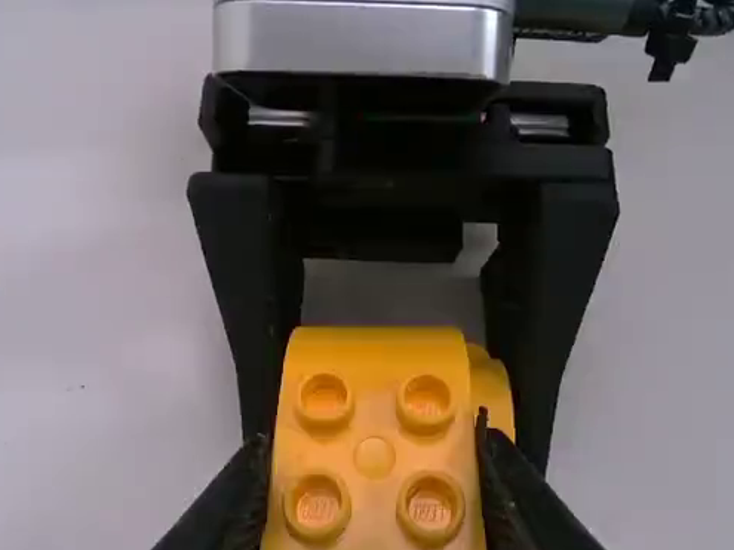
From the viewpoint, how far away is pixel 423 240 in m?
0.175

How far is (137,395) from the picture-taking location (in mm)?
179

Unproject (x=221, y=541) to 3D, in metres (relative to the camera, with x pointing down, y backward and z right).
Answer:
(0.029, -0.064, -0.016)

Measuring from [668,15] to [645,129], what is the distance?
0.149 meters

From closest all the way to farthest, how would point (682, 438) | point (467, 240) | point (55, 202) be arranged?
point (682, 438) < point (467, 240) < point (55, 202)

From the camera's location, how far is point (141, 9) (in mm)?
341

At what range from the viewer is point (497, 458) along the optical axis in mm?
82

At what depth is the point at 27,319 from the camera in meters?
0.199

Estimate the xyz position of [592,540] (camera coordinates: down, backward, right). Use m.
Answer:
(0.028, -0.062, 0.024)

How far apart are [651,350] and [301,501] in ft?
0.451

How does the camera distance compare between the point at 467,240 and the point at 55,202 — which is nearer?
the point at 467,240

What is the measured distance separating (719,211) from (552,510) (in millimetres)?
197

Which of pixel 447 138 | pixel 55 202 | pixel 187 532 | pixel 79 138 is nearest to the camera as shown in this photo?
pixel 187 532

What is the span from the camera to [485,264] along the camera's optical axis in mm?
189

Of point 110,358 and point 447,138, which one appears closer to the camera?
point 447,138

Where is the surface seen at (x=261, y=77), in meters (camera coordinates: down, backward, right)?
(-0.031, -0.089, -0.016)

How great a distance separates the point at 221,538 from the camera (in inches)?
2.51

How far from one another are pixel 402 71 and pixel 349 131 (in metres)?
0.053

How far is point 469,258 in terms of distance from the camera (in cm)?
20.9

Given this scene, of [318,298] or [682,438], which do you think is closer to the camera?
[682,438]

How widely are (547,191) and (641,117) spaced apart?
0.163 metres

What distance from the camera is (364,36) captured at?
0.082m

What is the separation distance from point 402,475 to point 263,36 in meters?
0.069
